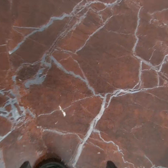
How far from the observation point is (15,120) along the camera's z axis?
0.124m

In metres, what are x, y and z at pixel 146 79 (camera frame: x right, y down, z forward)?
(0.078, -0.005, 0.188)

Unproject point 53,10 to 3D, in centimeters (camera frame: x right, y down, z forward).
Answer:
(-3.1, -6.8, 13.9)

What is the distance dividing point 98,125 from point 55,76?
0.072m

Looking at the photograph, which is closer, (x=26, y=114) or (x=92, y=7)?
(x=26, y=114)

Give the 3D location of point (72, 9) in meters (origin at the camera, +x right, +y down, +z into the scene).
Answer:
(-0.012, -0.071, 0.147)

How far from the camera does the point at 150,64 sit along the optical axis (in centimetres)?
19.0

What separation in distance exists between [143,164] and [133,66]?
0.118 meters

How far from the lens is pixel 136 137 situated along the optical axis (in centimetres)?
18.3

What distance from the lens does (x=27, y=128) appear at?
129mm

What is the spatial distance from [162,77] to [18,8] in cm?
18.7

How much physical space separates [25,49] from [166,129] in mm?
204

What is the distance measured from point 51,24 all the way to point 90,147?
129 millimetres

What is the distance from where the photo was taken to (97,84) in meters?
0.159

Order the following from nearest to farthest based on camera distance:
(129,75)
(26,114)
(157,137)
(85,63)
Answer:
1. (26,114)
2. (85,63)
3. (129,75)
4. (157,137)

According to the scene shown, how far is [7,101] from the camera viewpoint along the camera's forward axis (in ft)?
0.398

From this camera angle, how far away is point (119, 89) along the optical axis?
171 mm

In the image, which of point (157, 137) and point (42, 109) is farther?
point (157, 137)

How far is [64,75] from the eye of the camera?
0.143 meters

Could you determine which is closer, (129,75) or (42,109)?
(42,109)

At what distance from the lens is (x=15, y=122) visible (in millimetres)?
124

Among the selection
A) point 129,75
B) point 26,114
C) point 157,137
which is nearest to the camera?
point 26,114

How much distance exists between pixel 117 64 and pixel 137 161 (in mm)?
119
